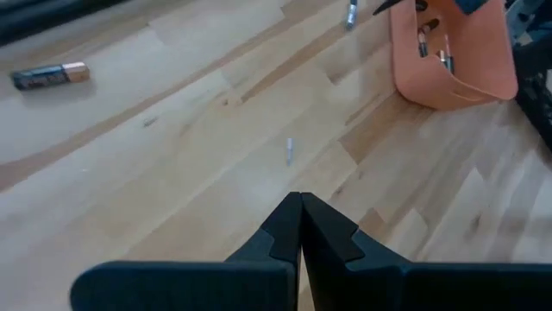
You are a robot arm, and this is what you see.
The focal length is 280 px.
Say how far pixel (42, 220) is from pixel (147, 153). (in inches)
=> 3.4 inches
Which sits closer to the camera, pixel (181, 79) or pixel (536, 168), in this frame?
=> pixel (181, 79)
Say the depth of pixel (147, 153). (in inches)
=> 9.4 inches
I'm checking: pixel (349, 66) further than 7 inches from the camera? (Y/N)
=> Y
